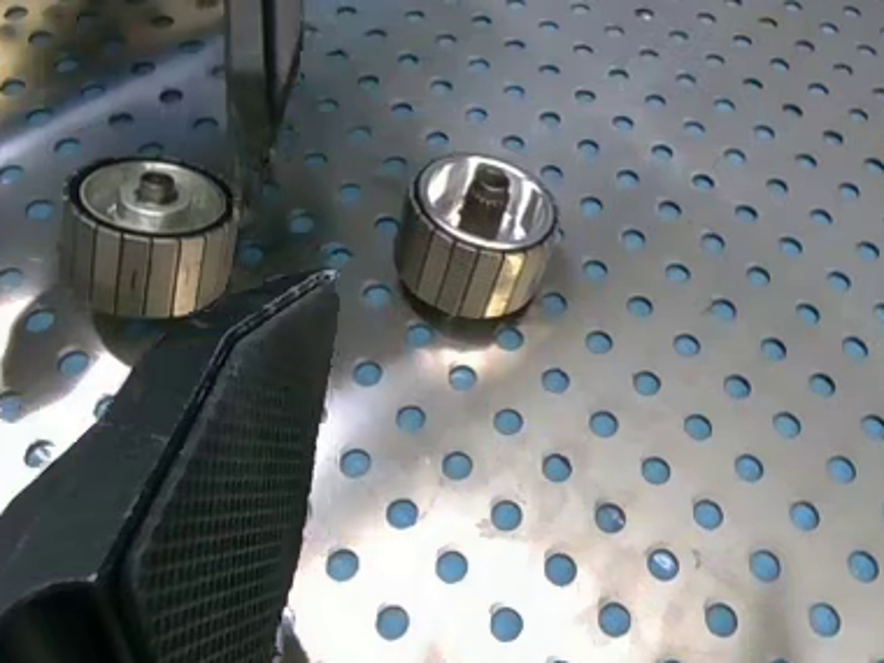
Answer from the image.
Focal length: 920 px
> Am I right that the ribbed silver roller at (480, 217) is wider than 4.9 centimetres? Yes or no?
No
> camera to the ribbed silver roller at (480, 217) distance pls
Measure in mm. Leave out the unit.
206
